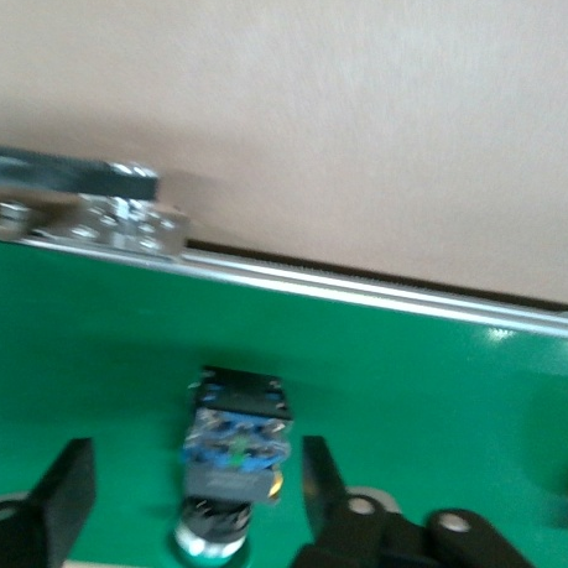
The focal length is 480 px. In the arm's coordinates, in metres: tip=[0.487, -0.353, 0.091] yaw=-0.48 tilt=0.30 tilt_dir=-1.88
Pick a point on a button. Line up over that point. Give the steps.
Button: at (236, 438)
Going straight down, the gripper lands at: (199, 445)
Offset right in the picture ≈ 0.013 m
Offset up in the picture ≈ 0.002 m
Picture right, in the arm's axes = (cos(yaw), sin(yaw)) = (cos(-0.48), sin(-0.48)) = (0.887, -0.462)
Picture up, in the arm's axes = (-sin(yaw), cos(yaw)) = (0.462, 0.887)
Move = offset right × picture right + offset up × picture up = 0.013 × (0.887, -0.462) + 0.002 × (0.462, 0.887) = (0.012, -0.004) m
Target = tip + move = (0.487, -0.353) + (0.012, -0.004) = (0.499, -0.357) m
Distance to move = √(0.012² + (-0.004)²) = 0.013 m
Lined up before the move (within 0.02 m)? 0.013 < 0.02, so yes
